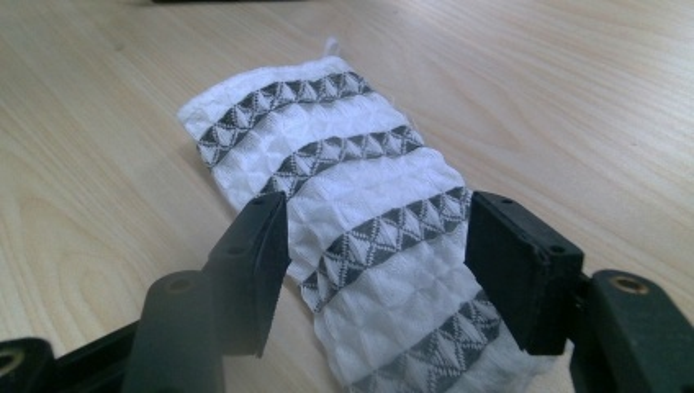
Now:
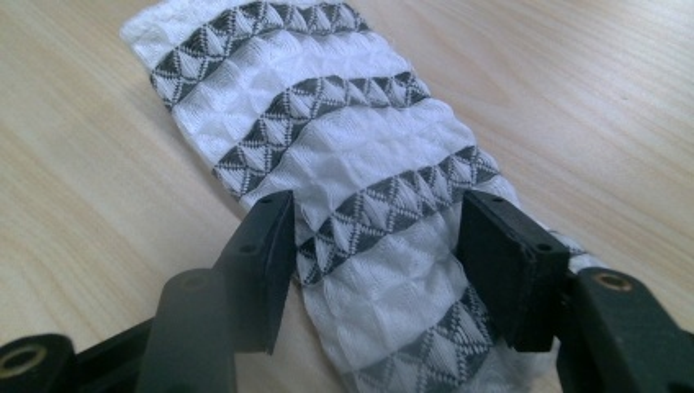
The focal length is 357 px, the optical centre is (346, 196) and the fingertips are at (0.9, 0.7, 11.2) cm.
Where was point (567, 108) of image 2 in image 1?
[575, 153]
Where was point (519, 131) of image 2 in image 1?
[527, 173]
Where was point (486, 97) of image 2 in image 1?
[499, 142]
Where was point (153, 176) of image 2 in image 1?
[195, 221]
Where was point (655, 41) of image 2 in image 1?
[670, 91]
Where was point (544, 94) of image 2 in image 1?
[554, 139]
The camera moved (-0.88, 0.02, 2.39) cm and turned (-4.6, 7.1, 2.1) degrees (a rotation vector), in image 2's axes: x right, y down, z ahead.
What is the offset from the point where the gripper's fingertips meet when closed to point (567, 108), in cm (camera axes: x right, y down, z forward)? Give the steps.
Same point in image 1: (575, 153)
Lens distortion: small
Without the rotation = (575, 153) rotated by (4.6, -7.1, -2.1) degrees = (517, 120)
Parallax in x = 517 - 567 = -50 px
Pixels from centre = 517 - 346 = 171 px
Depth = (focal length · move right - pixels from centre · move ahead) / parallax = (357 · (-0.88) - 171 · 2.39) / (-50) = (-314.16 - 408.69) / (-50) = -722.85 / (-50) = 14.5 cm
Right of the camera = (x - centre x) · depth / focal length = (567 - 346) · 14.5 / 357 = 9.0 cm
Down from the camera = (y - centre y) · depth / focal length = (108 - 196) · 14.5 / 357 = -3.6 cm
Offset = (right, down, depth) - fingertips = (9.0, -3.6, 14.5) - (0.9, 0.7, 11.2) = (8.1, -4.3, 3.3) cm
If I closed now, would that point be between the fingertips? no
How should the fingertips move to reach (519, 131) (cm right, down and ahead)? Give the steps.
Same point in image 1: (527, 173)
Lens distortion: small
Without the rotation = (527, 173) rotated by (4.6, -7.1, -2.1) degrees = (474, 140)
Parallax in x = 474 - 519 = -45 px
Pixels from centre = 474 - 346 = 128 px
Depth = (focal length · move right - pixels from centre · move ahead) / parallax = (357 · (-0.88) - 128 · 2.39) / (-45) = (-314.16 - 305.92) / (-45) = -620.08 / (-45) = 13.8 cm
Right of the camera = (x - centre x) · depth / focal length = (519 - 346) · 13.8 / 357 = 6.7 cm
Down from the camera = (y - centre y) · depth / focal length = (131 - 196) · 13.8 / 357 = -2.5 cm
Offset = (right, down, depth) - fingertips = (6.7, -2.5, 13.8) - (0.9, 0.7, 11.2) = (5.8, -3.2, 2.6) cm
If I closed now, would that point be between the fingertips? no
